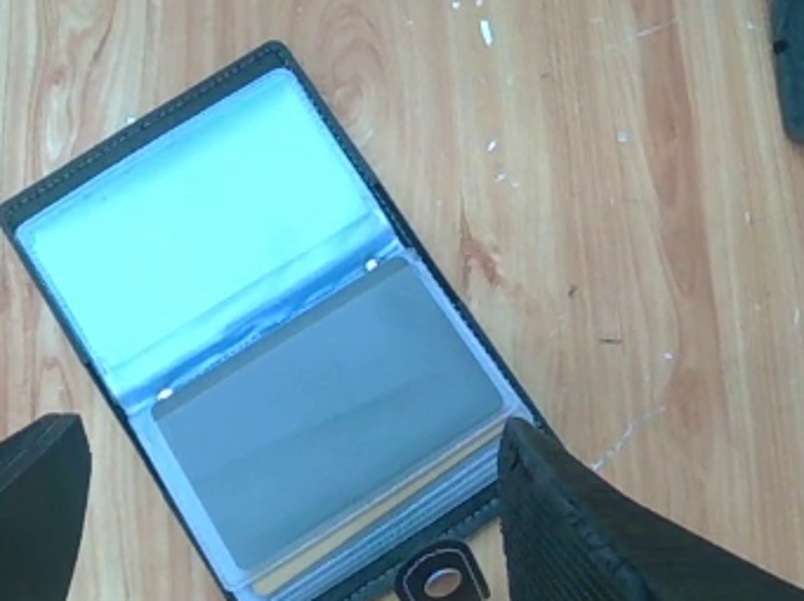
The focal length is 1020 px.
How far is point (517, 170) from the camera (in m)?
0.312
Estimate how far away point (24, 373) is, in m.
0.302
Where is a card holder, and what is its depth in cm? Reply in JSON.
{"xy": [305, 380], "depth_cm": 28.4}
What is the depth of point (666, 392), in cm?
29.6
